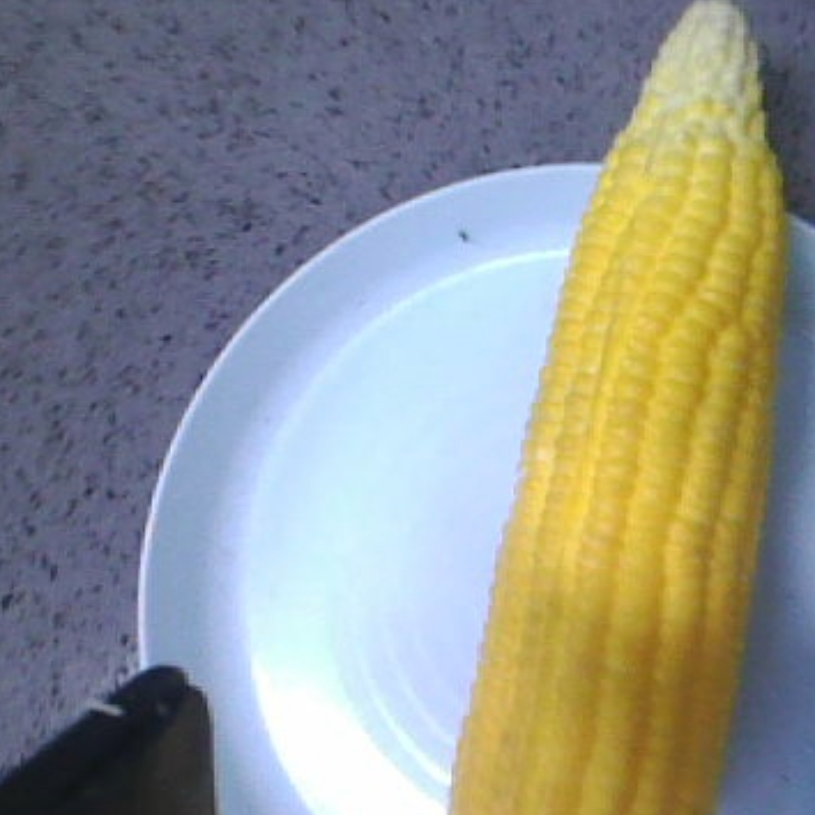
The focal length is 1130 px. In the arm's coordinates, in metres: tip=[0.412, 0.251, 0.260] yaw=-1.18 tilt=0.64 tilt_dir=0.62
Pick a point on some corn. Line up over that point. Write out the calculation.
Corn: pixel (588, 763)
Where the gripper would land: (648, 738)
Offset right in the picture ≈ -0.011 m
Offset up in the picture ≈ -0.004 m
Picture right, in the arm's axes = (cos(yaw), sin(yaw)) = (cos(-1.18), sin(-1.18)) = (0.381, -0.925)
Picture up, in the arm's axes = (-sin(yaw), cos(yaw)) = (0.925, 0.381)
Move = offset right * picture right + offset up * picture up = -0.011 * (0.381, -0.925) + (-0.004) * (0.925, 0.381) = (-0.008, 0.009) m
Goal = tip + move = (0.412, 0.251) + (-0.008, 0.009) = (0.404, 0.260) m
Distance to move = sqrt((-0.008)^2 + 0.009^2) = 0.012 m
Lined up already (within 0.02 m)? 0.012 < 0.02, so yes
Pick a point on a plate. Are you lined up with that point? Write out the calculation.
Plate: pixel (339, 475)
Where the gripper would land: (648, 738)
Offset right in the picture ≈ -0.073 m
Offset up in the picture ≈ 0.060 m
Picture right, in the arm's axes = (cos(yaw), sin(yaw)) = (cos(-1.18), sin(-1.18)) = (0.381, -0.925)
Picture up, in the arm's axes = (-sin(yaw), cos(yaw)) = (0.925, 0.381)
Move = offset right * picture right + offset up * picture up = -0.073 * (0.381, -0.925) + 0.060 * (0.925, 0.381) = (0.028, 0.090) m
Goal = tip + move = (0.412, 0.251) + (0.028, 0.090) = (0.440, 0.341) m
Distance to move = sqrt(0.028^2 + 0.090^2) = 0.094 m
Lined up (within 0.02 m)? 0.094 >= 0.02, so no
